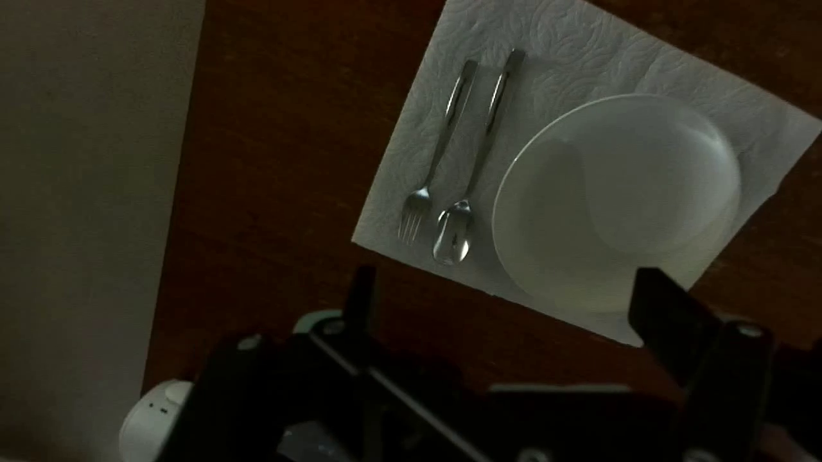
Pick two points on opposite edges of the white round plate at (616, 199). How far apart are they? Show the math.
Actual span ~ 22.8 cm
Opposite edges: (501, 263), (731, 146)
Span in the image = sqrt((731 - 501)**2 + (263 - 146)**2) = 258 px
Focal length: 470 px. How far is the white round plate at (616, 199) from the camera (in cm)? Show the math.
Depth = focal length * actual span / span in the image = 470 * 22.8 / 258 = 41.5 cm
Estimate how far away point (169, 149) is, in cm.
122.3
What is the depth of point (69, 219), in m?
1.325
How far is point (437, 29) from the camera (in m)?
0.385
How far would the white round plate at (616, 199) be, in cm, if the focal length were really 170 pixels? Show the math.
Depth = focal length * actual span / span in the image = 170 * 22.8 / 258 = 15.0 cm
